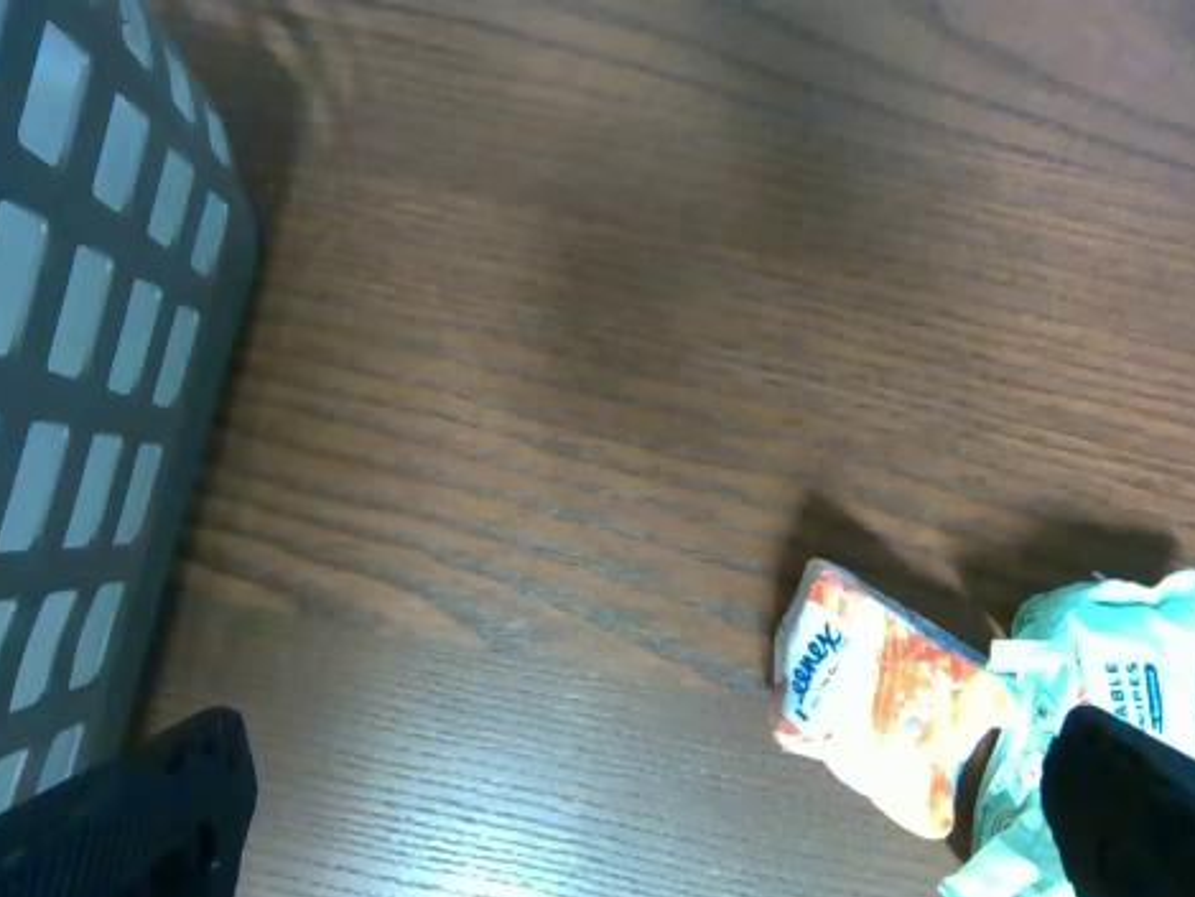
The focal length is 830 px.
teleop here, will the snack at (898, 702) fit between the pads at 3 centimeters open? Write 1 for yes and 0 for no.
0

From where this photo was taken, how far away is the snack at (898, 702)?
Around 21.6 centimeters

